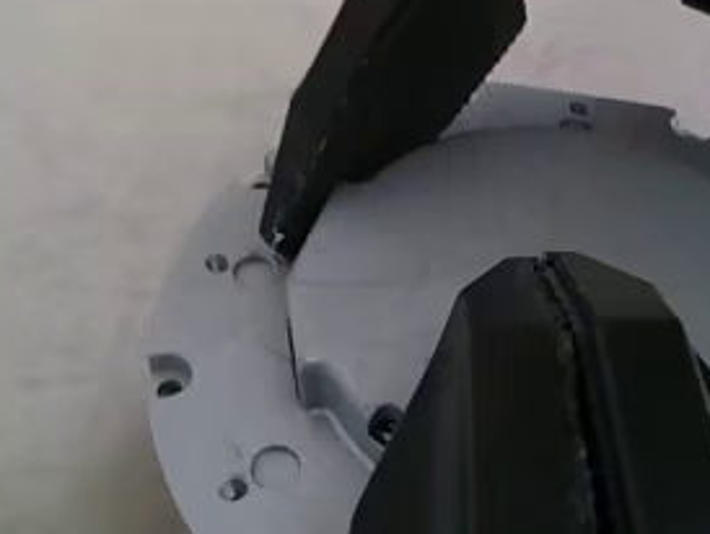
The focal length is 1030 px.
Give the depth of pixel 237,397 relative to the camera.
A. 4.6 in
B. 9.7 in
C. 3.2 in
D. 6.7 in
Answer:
A
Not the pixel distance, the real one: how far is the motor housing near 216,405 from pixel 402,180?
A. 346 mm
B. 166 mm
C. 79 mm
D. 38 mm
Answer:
D
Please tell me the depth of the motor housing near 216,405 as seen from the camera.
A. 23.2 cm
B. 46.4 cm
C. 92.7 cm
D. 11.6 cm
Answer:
D
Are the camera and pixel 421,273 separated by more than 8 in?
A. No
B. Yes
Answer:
A
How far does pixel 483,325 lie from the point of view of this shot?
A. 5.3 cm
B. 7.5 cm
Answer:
B
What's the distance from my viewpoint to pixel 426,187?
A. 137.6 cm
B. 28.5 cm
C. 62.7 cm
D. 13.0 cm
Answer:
D
